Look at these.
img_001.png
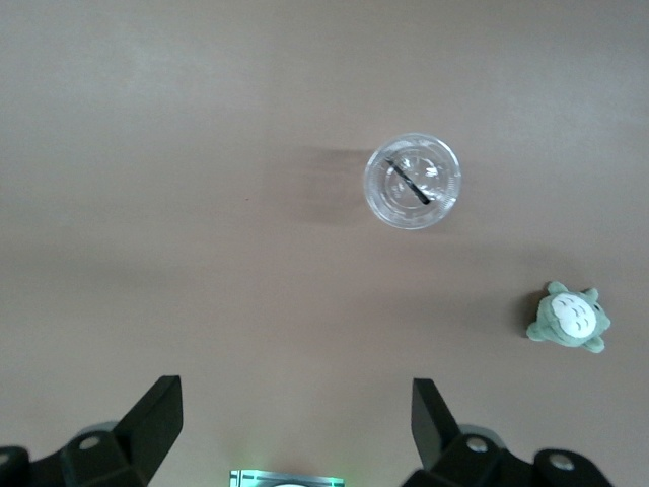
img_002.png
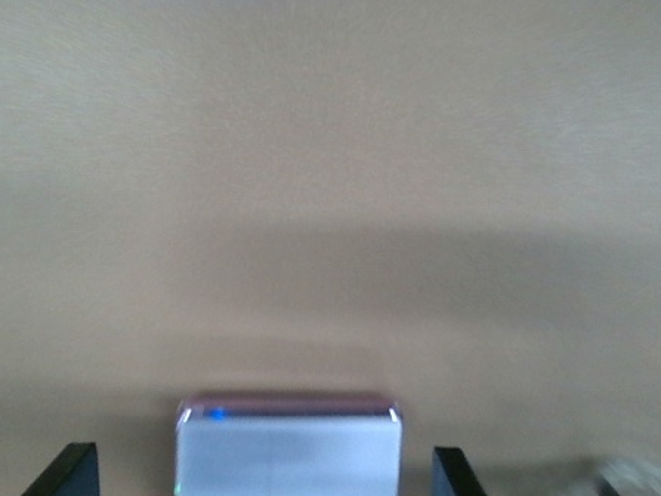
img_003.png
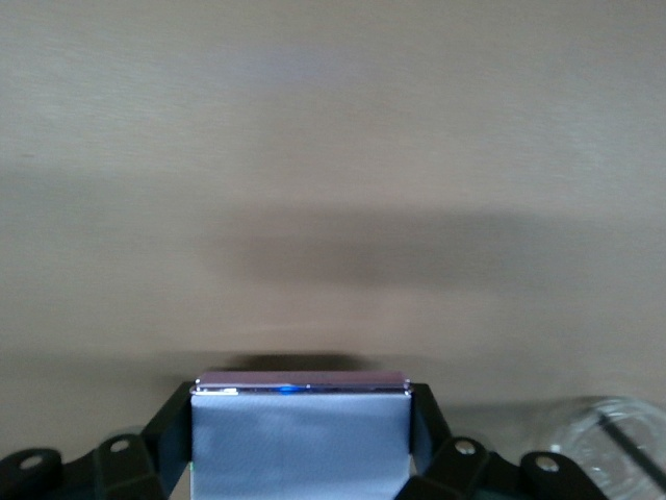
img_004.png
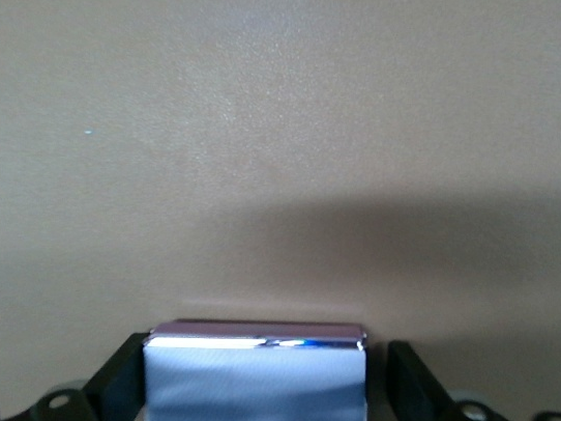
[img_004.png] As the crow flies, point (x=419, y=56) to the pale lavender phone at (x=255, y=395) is 12.5 centimeters.
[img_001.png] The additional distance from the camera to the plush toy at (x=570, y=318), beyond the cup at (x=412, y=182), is 12.5 centimeters.
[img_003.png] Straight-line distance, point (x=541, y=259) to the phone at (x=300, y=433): 11.9 centimeters.
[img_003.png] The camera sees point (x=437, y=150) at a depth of 15.5 centimeters.
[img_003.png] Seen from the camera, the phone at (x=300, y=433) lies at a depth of 13.8 centimeters.
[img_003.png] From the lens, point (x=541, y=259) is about 16.8 centimeters away.
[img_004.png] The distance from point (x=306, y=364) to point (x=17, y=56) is 15.4 centimeters.
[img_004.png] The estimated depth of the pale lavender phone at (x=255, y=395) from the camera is 13.1 centimeters.
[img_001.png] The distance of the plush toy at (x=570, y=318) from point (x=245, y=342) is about 46.7 centimeters.
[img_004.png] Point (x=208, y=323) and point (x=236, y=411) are 3.2 centimeters apart.
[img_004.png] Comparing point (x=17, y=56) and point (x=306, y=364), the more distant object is point (x=17, y=56).
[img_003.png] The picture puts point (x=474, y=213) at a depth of 16.1 centimeters.
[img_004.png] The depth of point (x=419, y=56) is 13.2 centimeters.
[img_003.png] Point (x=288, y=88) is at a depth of 14.6 centimeters.
